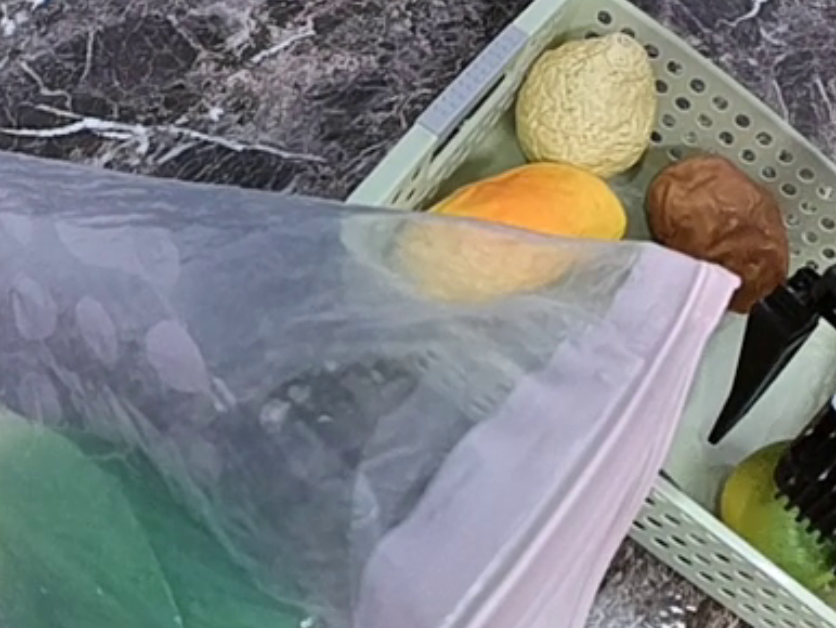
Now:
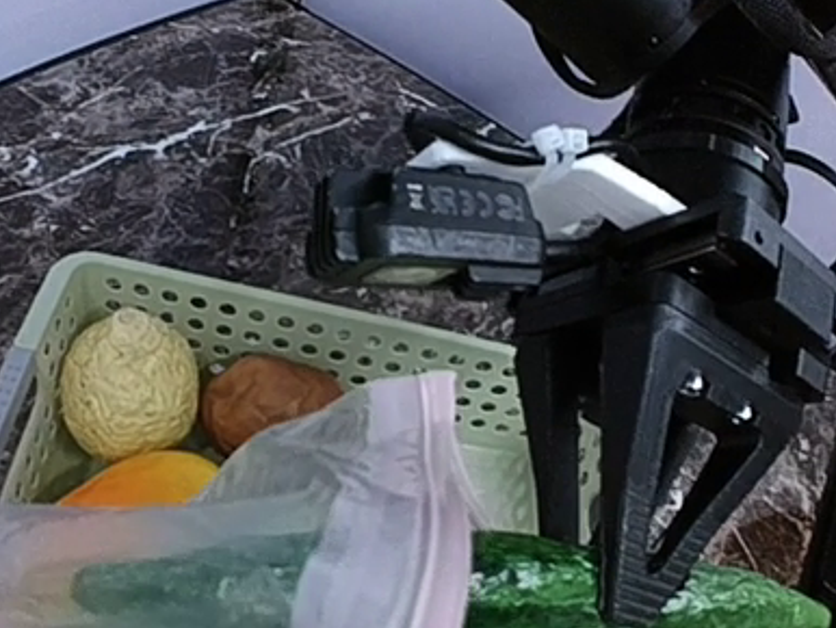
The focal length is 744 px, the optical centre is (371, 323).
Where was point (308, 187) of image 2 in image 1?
out of view
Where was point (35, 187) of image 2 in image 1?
out of view
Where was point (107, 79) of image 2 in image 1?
out of view
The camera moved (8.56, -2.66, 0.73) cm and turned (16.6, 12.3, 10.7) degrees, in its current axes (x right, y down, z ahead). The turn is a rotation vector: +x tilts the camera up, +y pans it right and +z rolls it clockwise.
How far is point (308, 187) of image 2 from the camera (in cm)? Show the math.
Same point in image 1: out of view, so can't triangulate
Depth: about 54.8 cm
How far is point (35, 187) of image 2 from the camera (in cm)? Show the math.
Same point in image 1: out of view, so can't triangulate
Depth: about 47.6 cm
